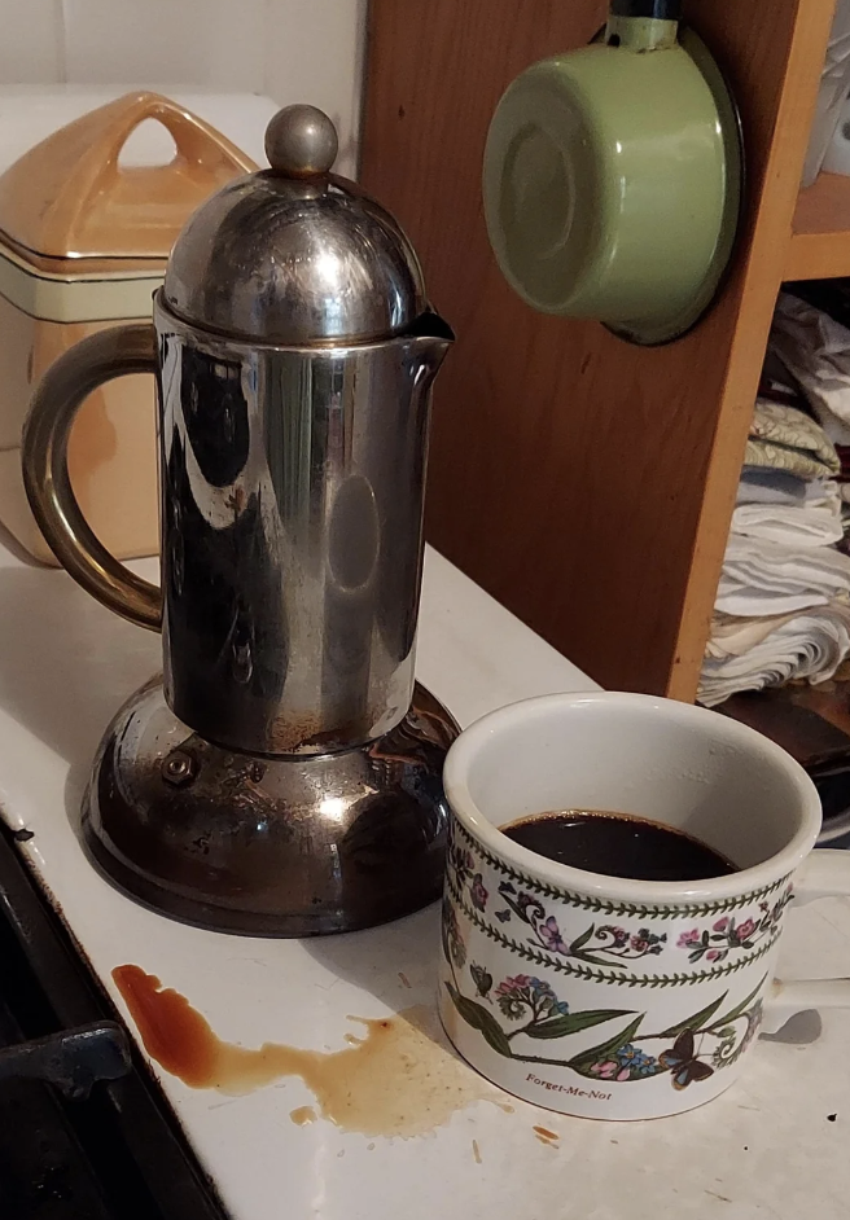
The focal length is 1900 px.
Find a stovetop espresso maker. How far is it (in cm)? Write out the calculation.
Pixel: (268, 560)
Edges: (268, 929), (281, 113)
Size in the image = sqrt((281 - 268)^2 + (929 - 113)^2) = 816 px
True size: about 22.0 cm
Distance from the camera = focal length * true size / size in the image = 1900 * 22.0 / 816 = 51.2 cm
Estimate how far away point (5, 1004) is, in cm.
51.5
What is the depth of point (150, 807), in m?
0.537
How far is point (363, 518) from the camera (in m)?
0.502
